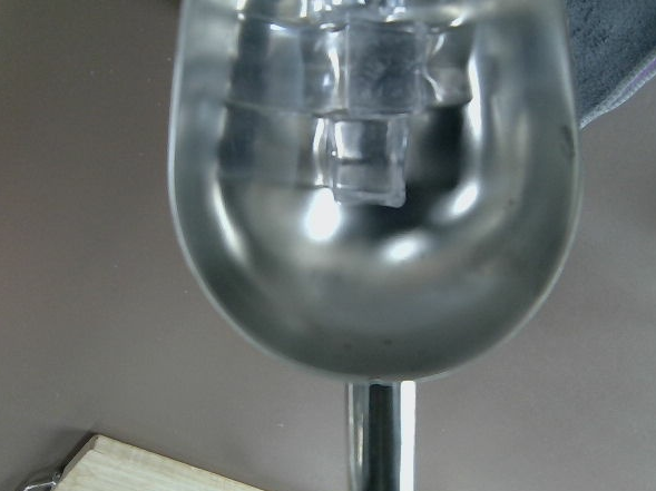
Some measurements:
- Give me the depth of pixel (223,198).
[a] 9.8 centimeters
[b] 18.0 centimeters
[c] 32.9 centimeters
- b
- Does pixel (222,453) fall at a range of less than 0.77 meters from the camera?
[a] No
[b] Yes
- b
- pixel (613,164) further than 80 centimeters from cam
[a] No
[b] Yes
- a
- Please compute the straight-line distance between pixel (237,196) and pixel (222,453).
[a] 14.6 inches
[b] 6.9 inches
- a
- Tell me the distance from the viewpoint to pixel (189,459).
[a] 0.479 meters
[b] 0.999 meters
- a
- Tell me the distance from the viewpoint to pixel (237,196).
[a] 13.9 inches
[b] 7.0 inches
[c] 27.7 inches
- b
